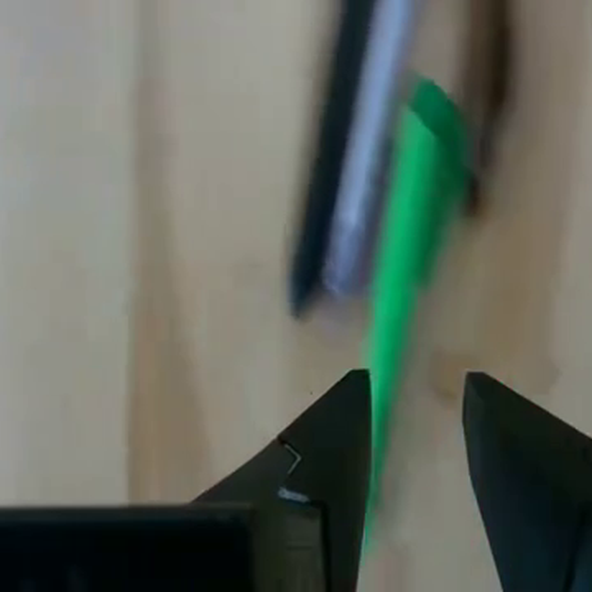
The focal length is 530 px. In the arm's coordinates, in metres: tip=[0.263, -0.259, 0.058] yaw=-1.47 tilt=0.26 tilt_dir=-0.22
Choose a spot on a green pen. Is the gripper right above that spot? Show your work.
Green pen: at (411, 263)
Going straight down, the gripper lands at: (392, 352)
Error right in the picture ≈ 0.006 m
Error up in the picture ≈ 0.026 m
Picture right, in the arm's axes = (cos(yaw), sin(yaw)) = (cos(-1.47), sin(-1.47)) = (0.101, -0.995)
Picture up, in the arm's axes = (-sin(yaw), cos(yaw)) = (0.995, 0.101)
Move = error right × picture right + error up × picture up = 0.006 × (0.101, -0.995) + 0.026 × (0.995, 0.101) = (0.026, -0.003) m
New position = tip + move = (0.263, -0.259) + (0.026, -0.003) = (0.289, -0.262) m
Length of the move = √(0.026² + (-0.003)²) = 0.026 m
Lined up (within 0.02 m)? 0.026 ≥ 0.02, so no
